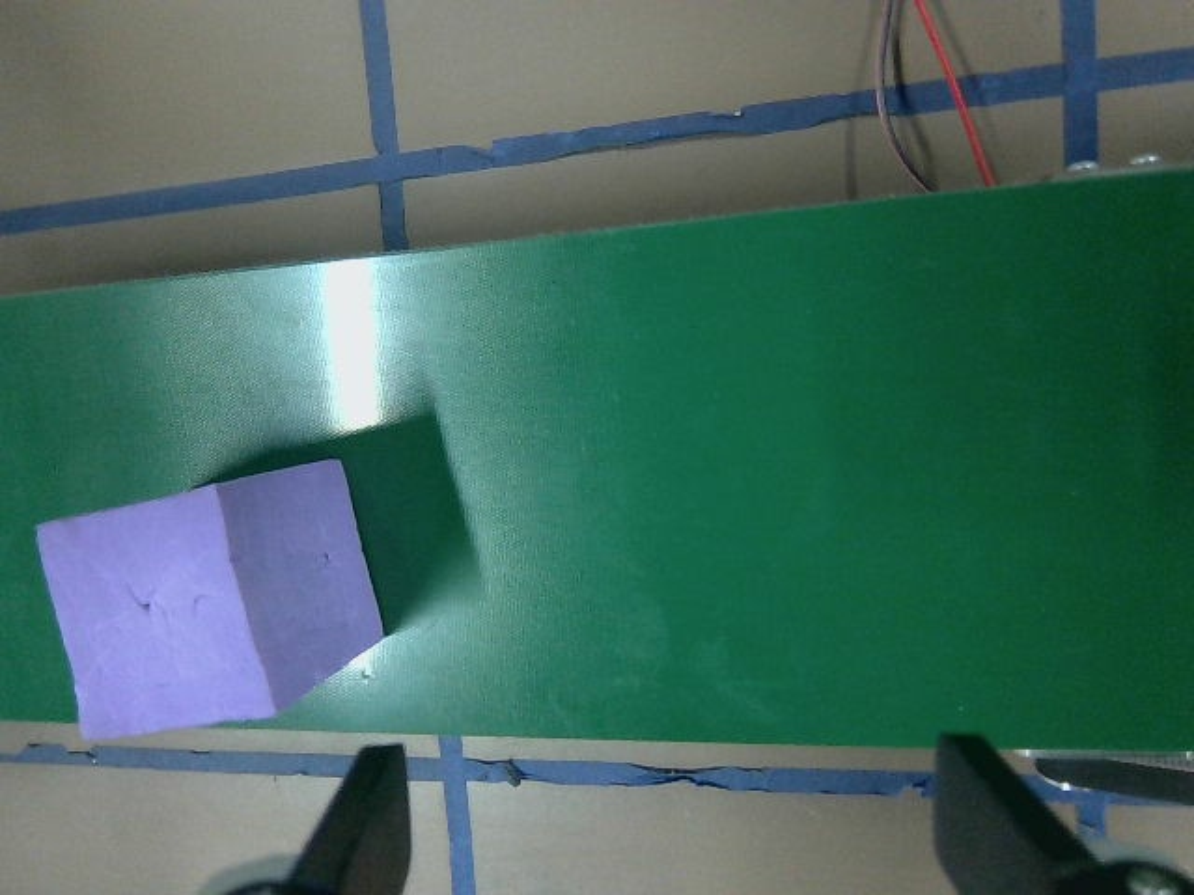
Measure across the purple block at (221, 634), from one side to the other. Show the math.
Physical size ~ 6.0 cm
Edge pixels: (189, 493), (241, 720)
Size in pixels = sqrt((241 - 189)**2 + (720 - 493)**2) = 233 px
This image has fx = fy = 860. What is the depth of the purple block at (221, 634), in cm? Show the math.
Depth = focal length * physical size / size in pixels = 860 * 6.0 / 233 = 22.1 cm
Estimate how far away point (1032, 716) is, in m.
0.23
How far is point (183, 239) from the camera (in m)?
0.35
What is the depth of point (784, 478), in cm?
23.8
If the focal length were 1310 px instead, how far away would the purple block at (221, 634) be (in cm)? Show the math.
Depth = focal length * physical size / size in pixels = 1310 * 6.0 / 233 = 33.7 cm
